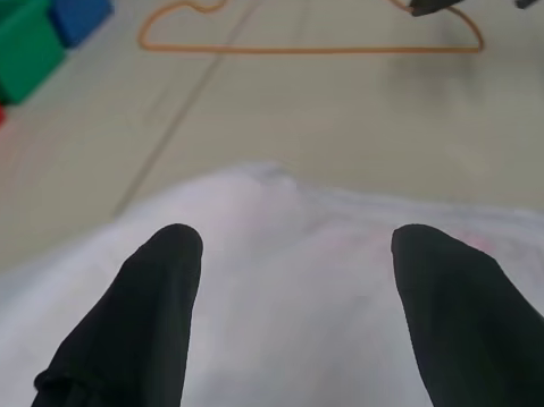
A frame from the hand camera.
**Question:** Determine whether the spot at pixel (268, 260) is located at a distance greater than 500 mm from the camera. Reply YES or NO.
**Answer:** NO

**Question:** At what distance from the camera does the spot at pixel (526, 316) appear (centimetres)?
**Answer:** ~6.6 cm

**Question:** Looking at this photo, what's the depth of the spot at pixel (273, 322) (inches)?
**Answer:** ~9.3 in

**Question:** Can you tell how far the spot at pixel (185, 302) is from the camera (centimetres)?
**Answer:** ~8.2 cm

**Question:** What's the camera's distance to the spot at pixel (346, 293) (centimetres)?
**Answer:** ~24.3 cm

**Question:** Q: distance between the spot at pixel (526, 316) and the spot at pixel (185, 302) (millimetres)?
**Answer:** ~56 mm

